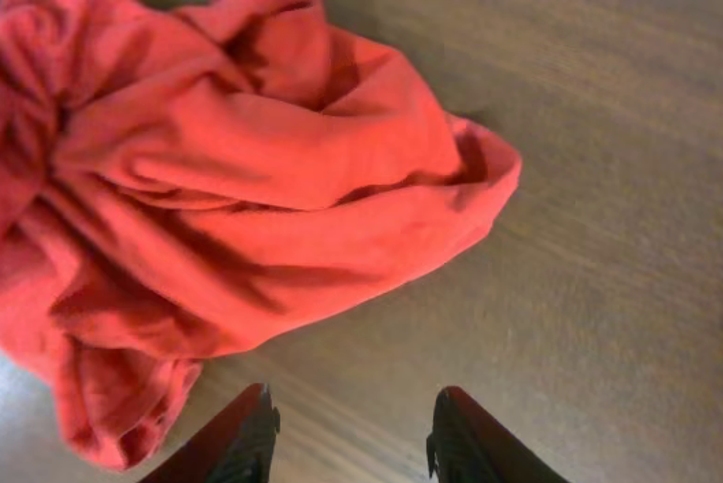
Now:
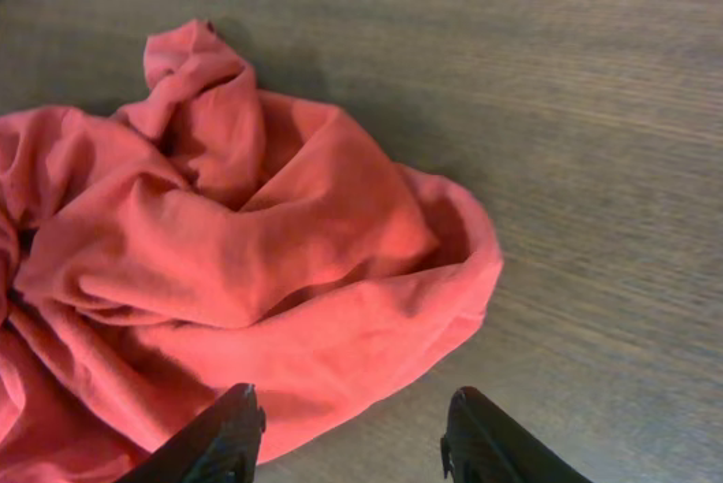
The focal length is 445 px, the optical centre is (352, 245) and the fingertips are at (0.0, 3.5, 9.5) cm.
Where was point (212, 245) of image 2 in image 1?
[298, 141]
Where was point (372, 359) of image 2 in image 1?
[420, 243]
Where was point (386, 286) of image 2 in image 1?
[436, 190]
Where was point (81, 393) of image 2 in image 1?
[128, 264]
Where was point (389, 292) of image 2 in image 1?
[439, 194]
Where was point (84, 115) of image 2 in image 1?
[143, 6]
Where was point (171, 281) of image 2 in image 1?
[241, 170]
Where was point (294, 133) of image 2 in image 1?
[354, 65]
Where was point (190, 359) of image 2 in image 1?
[246, 240]
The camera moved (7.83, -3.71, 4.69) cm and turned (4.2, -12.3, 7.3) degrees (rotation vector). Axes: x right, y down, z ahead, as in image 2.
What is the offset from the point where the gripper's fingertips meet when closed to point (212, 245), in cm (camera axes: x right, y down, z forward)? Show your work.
Match in image 1: (298, 141)
Lens distortion: small
With the camera's turn undone = (298, 141) rotated by (-4.2, 12.3, -7.3) degrees = (383, 177)
Disparity in x = 383 - 212 = 171 px
Pixels from centre = 383 - 352 = 31 px
Depth = (focal length * move right - pixels from centre * move ahead) / disparity = (445 * 7.83 - 31 * 4.69) / 171 = (3484.35 - 145.39) / 171 = 3338.96 / 171 = 19.5 cm
Right of the camera = (x - centre x) * depth / focal length = (212 - 352) * 19.5 / 445 = -6.1 cm
Down from the camera = (y - centre y) * depth / focal length = (245 - 245) * 19.5 / 445 = 0.0 cm
From the fingertips = (right, down, depth) - fingertips = (-6.1, 0.0, 19.5) - (0.0, 3.5, 9.5) = (-6.1, -3.5, 10.0) cm
Between the fingers? no
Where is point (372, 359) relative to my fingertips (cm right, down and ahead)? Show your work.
Match in image 1: (420, 243)
Lens distortion: small
With the camera's turn undone = (420, 243) rotated by (-4.2, 12.3, -7.3) degrees = (524, 261)
Disparity in x = 524 - 372 = 152 px
Pixels from centre = 524 - 352 = 172 px
Depth = (focal length * move right - pixels from centre * move ahead) / disparity = (445 * 7.83 - 172 * 4.69) / 152 = (3484.35 - 806.68) / 152 = 2677.67 / 152 = 17.6 cm
Right of the camera = (x - centre x) * depth / focal length = (372 - 352) * 17.6 / 445 = 0.8 cm
Down from the camera = (y - centre y) * depth / focal length = (359 - 245) * 17.6 / 445 = 4.5 cm
From the fingertips = (right, down, depth) - fingertips = (0.8, 4.5, 17.6) - (0.0, 3.5, 9.5) = (0.8, 1.0, 8.1) cm
Between the fingers? no
